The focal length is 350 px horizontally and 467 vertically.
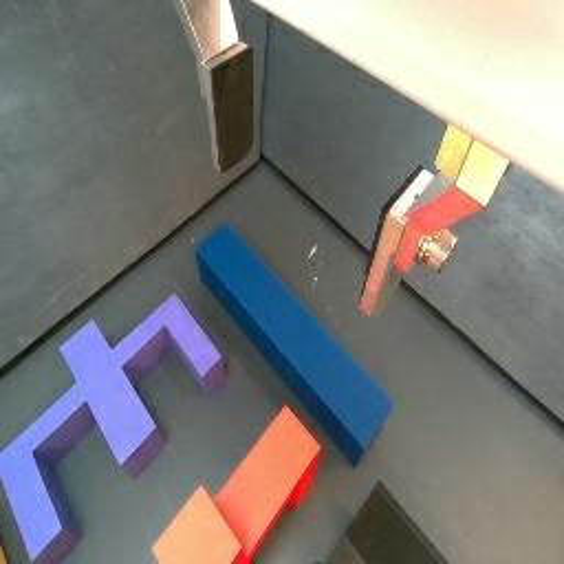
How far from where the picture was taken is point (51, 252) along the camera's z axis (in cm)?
31.6

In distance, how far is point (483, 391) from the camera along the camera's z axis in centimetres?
29.9

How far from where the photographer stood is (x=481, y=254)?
30.8 centimetres

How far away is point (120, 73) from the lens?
339mm

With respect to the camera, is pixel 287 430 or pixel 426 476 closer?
pixel 287 430

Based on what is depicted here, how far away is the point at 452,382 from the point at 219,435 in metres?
0.20

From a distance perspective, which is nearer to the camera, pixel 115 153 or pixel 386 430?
pixel 386 430

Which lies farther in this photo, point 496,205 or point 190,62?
point 190,62

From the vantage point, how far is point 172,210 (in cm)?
37.6

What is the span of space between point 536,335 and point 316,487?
207 millimetres

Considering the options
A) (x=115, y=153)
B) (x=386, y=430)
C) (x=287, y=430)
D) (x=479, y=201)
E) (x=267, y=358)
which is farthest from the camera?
(x=115, y=153)

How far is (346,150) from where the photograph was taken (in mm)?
377

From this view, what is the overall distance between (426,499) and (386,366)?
0.278ft

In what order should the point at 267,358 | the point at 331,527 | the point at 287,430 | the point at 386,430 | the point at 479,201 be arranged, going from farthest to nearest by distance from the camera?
the point at 267,358
the point at 386,430
the point at 331,527
the point at 287,430
the point at 479,201

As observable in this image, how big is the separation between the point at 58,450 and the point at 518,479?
0.36 metres

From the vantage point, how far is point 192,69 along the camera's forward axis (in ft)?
1.24

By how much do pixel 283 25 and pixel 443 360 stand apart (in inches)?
13.46

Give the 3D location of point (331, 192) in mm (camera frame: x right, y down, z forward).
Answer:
(63, -77, 385)

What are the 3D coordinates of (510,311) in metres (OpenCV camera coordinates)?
(0.203, 0.018, 0.296)

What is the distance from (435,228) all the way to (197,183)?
32.1 cm

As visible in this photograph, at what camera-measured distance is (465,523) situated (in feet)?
0.83

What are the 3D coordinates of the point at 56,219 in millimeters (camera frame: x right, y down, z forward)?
(-203, -45, 317)

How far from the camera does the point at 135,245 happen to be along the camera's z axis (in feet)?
1.17
